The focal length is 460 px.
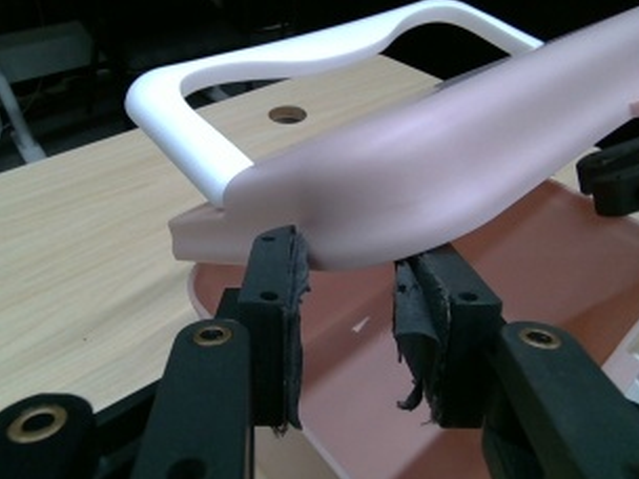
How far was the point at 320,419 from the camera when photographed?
28.9 cm

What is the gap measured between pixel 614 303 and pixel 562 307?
1.25 inches

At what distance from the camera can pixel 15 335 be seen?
32.8 centimetres

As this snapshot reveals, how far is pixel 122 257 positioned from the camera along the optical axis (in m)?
0.391

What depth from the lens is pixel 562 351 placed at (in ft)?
0.220

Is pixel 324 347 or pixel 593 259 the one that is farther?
pixel 324 347

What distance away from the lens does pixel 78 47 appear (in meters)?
1.500

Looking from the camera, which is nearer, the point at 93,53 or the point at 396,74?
the point at 396,74

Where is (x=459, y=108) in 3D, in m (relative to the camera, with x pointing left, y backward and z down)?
(-0.029, -0.095, -0.027)

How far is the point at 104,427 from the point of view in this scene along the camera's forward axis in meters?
0.062

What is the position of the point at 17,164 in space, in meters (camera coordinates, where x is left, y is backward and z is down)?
(1.047, -1.551, -0.259)

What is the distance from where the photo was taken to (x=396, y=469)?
0.268 m

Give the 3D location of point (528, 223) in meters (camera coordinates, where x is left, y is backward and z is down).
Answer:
(-0.137, -0.302, -0.010)

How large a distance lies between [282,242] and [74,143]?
183.1cm

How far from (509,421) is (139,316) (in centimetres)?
32.4

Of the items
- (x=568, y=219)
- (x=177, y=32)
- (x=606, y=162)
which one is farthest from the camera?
(x=177, y=32)

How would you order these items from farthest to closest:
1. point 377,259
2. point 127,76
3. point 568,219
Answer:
1. point 127,76
2. point 568,219
3. point 377,259

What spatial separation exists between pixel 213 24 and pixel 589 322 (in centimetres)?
141.5

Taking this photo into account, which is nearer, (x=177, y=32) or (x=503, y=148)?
(x=503, y=148)

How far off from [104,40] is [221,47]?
314 mm

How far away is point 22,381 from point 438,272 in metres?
0.325

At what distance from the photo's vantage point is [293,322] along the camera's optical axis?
7.8 cm

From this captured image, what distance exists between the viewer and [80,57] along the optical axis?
153.0 centimetres
